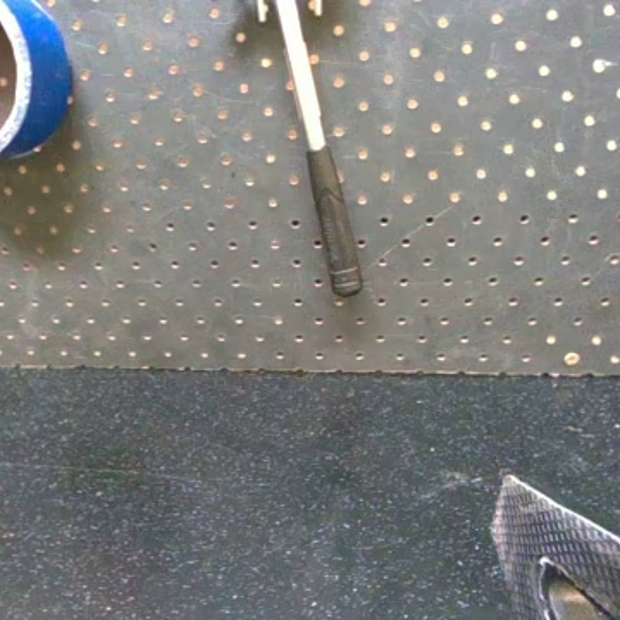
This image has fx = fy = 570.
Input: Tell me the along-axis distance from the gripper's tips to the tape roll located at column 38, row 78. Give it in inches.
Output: 9.0 in more.
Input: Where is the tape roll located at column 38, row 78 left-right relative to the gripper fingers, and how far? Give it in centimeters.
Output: 10.8 cm to the left to line up with the tape roll located at column 38, row 78.
